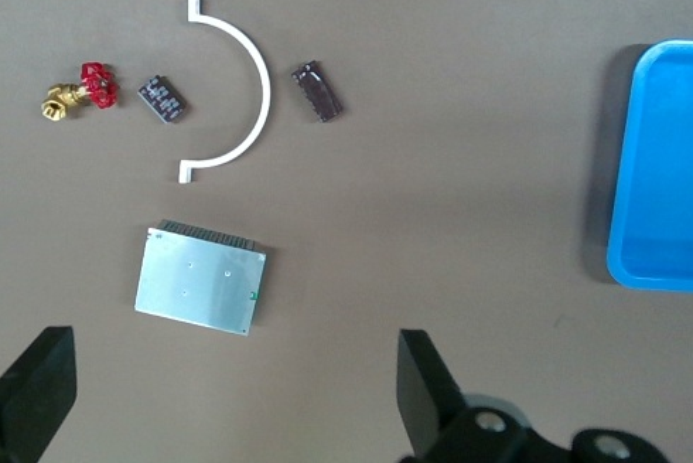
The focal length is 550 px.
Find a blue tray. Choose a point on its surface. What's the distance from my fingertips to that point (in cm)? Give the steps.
Where the fingertips would meet: at (236, 359), depth ≈ 16.4 cm
Blue tray: at (628, 160), depth ≈ 56.5 cm
Forward = object depth - fingertip depth = 56.5 - 16.4 = 40.1 cm
Right of the fingertips ≈ 38.3 cm
Down from the fingertips ≈ -5.3 cm
Total distance = sqrt(forward^2 + right^2 + down^2) = sqrt(40.1^2 + 38.3^2 + (-5.3)^2) = 55.7 cm
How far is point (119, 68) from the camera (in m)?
0.60
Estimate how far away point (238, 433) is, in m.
0.67
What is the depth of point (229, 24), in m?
0.59
